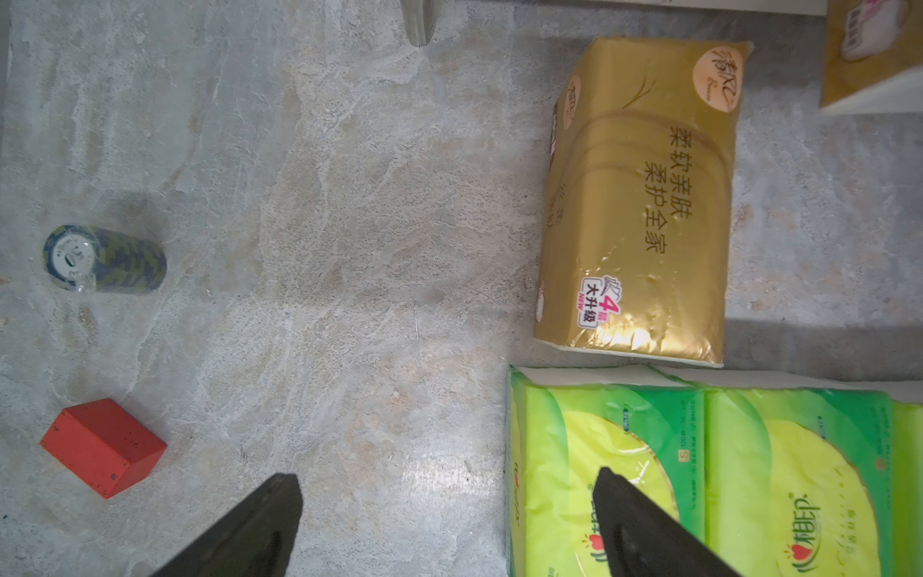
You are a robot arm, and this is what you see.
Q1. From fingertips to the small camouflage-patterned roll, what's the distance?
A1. 24.6 cm.

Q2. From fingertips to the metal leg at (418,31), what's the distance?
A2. 26.0 cm.

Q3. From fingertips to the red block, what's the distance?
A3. 25.4 cm.

